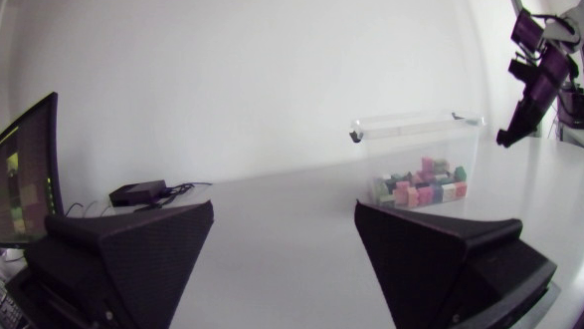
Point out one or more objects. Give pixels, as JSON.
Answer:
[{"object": "container", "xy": [417, 122]}]

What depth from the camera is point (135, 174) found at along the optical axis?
32.27 inches

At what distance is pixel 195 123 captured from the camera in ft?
2.518

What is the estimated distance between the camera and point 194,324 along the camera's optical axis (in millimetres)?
229

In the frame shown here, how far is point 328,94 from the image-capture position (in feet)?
2.463

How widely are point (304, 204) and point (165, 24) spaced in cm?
83.3

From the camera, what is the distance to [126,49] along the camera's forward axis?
66.9cm

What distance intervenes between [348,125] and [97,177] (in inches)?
47.35

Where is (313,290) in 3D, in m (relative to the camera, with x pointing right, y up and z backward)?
(0.032, -0.177, -0.281)

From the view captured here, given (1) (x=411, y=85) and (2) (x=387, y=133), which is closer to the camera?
(2) (x=387, y=133)

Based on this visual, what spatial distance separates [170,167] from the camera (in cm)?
81.3

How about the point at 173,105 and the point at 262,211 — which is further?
the point at 173,105

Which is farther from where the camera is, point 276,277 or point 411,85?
point 411,85

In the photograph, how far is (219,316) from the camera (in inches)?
9.72

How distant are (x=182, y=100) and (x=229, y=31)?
1.004 feet

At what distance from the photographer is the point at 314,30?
68.5cm

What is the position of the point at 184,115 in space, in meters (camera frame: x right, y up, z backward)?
(-0.400, 0.180, -0.758)

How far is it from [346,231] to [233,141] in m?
0.540
